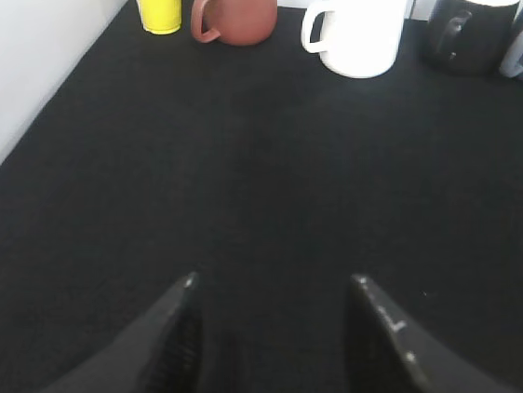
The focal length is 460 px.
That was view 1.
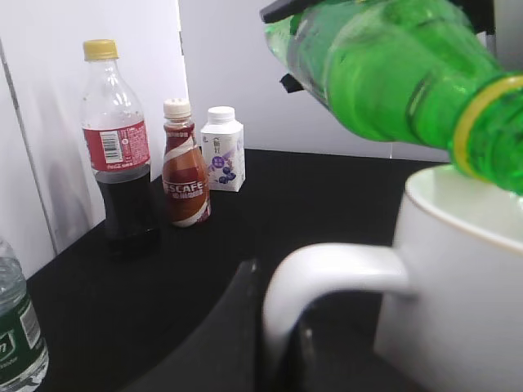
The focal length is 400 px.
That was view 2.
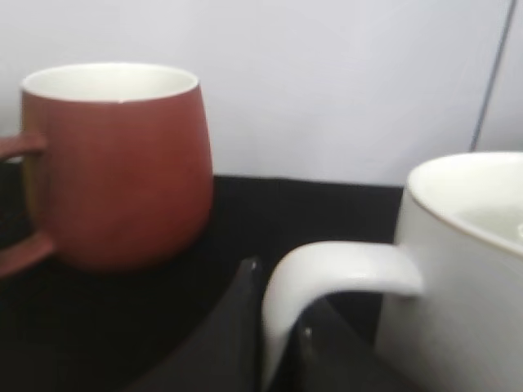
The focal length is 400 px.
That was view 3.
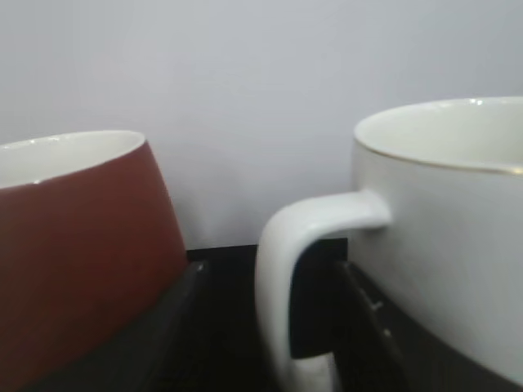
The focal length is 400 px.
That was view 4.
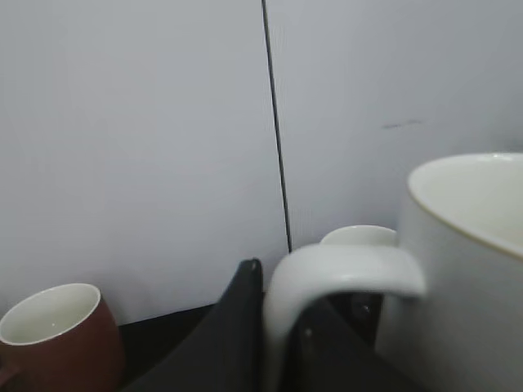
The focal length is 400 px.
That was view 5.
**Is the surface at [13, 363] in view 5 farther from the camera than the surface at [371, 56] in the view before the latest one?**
yes

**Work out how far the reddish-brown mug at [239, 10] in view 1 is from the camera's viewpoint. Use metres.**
about 0.528m

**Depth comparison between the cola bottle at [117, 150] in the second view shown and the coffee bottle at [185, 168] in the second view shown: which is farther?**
the coffee bottle

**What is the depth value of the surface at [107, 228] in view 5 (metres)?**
about 0.418m

